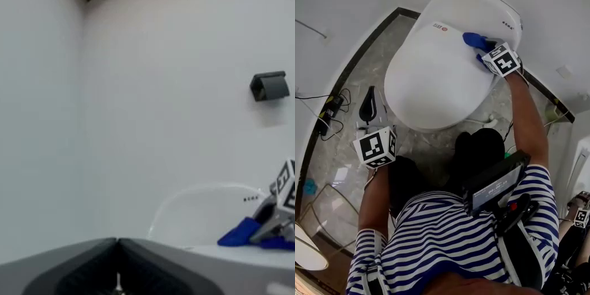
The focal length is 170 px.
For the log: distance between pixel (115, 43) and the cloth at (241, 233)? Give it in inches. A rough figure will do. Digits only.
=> 58
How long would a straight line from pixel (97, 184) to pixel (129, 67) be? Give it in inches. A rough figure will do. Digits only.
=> 34
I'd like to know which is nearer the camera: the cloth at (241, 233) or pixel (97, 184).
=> cloth at (241, 233)
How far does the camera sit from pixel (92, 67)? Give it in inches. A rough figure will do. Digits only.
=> 48
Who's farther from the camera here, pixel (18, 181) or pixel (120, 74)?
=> pixel (120, 74)
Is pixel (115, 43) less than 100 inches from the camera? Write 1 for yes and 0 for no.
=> 1
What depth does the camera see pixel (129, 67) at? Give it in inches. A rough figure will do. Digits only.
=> 46
